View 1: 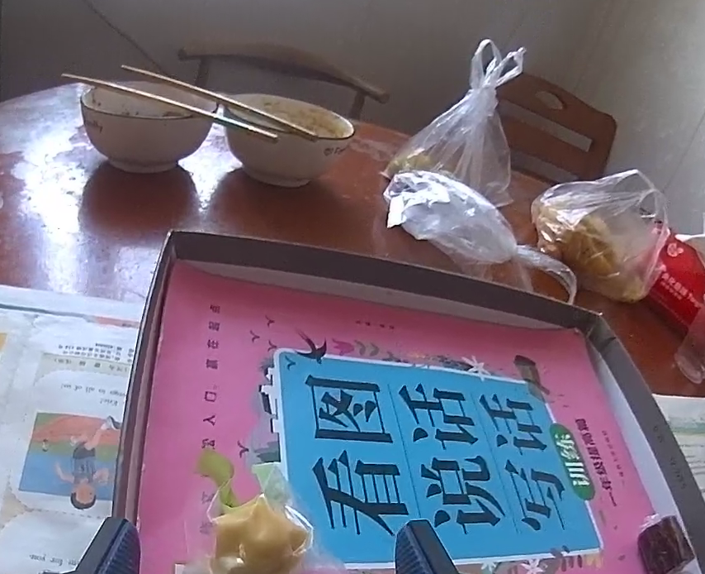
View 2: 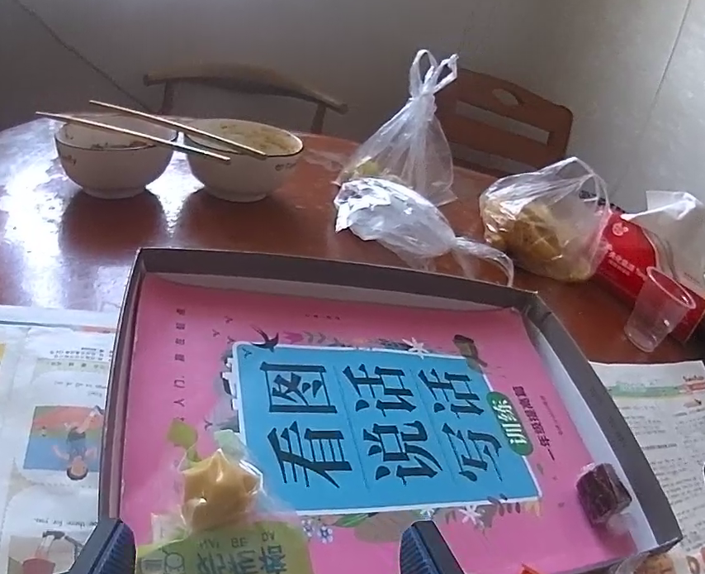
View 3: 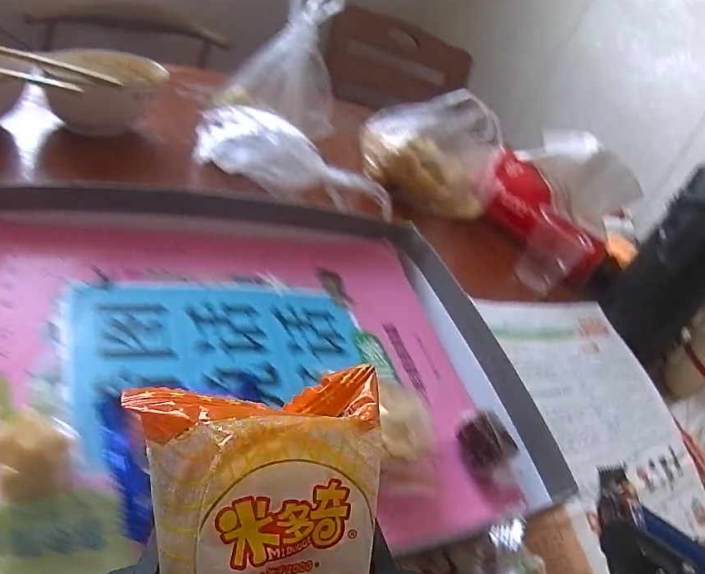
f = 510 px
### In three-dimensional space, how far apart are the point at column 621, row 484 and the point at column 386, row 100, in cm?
About 121.3 centimetres.

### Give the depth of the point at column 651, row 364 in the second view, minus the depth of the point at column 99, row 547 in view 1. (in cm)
37.0 centimetres.

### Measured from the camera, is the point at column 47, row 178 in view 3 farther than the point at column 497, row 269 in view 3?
No.

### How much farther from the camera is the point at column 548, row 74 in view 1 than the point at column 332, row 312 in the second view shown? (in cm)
98.3 centimetres.

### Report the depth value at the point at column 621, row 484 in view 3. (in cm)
About 21.4 centimetres.

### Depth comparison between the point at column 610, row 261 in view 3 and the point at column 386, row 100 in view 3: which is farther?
The point at column 386, row 100 in view 3.

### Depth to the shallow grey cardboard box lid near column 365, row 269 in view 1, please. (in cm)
About 30.0 centimetres.

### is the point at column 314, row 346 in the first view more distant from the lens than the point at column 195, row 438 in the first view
Yes.

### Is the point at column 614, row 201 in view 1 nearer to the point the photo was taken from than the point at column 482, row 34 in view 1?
Yes.

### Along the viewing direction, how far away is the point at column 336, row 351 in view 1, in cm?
About 26.7 centimetres.

